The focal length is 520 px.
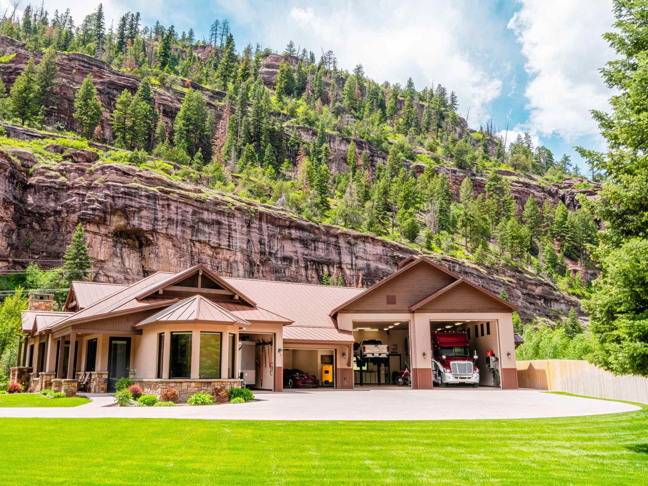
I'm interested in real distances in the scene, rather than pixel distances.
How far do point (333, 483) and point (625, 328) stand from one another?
644 cm

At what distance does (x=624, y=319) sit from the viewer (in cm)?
1032

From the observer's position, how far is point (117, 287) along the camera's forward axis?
32.1 metres

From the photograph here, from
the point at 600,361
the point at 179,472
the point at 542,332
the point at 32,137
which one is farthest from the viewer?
the point at 32,137

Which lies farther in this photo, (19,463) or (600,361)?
(600,361)

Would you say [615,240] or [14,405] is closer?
[615,240]

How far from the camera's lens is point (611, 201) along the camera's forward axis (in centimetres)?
1167

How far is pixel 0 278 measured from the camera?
5524 centimetres

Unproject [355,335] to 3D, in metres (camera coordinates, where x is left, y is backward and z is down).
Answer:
(-2.21, -37.08, 6.59)

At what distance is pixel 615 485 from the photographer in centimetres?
814

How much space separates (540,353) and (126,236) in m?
46.7

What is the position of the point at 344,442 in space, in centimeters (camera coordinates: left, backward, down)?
(-41, -1061, 407)

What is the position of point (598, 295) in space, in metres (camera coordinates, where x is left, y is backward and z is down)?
(-5.68, -11.19, 1.09)

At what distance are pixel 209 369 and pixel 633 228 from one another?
1557 cm

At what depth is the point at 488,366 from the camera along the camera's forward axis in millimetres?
33053

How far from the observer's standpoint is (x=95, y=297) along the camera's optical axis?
30.0m

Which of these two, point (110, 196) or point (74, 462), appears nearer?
point (74, 462)

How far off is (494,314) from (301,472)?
86.0 ft

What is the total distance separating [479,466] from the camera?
881 centimetres

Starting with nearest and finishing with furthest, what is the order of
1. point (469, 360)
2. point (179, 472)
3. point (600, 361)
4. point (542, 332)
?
1. point (179, 472)
2. point (600, 361)
3. point (469, 360)
4. point (542, 332)

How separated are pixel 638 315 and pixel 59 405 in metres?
17.9

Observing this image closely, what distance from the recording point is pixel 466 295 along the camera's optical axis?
3214 centimetres

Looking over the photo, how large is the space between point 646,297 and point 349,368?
2271 cm
